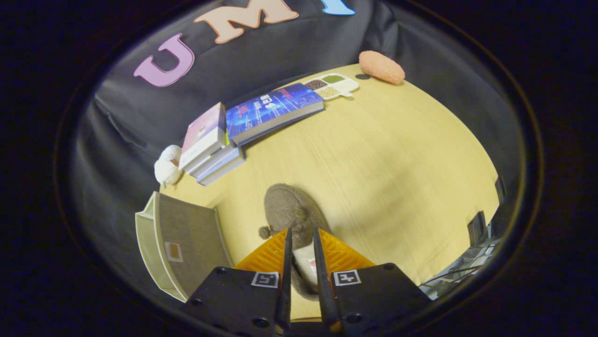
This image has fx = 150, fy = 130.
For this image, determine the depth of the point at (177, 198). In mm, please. about 418 mm
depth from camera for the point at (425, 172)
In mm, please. about 231 mm
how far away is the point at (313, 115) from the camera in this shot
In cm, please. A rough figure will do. about 38 cm
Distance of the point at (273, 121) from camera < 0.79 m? yes
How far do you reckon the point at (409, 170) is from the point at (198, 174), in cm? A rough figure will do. about 51 cm
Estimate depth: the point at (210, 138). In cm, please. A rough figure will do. about 32 cm
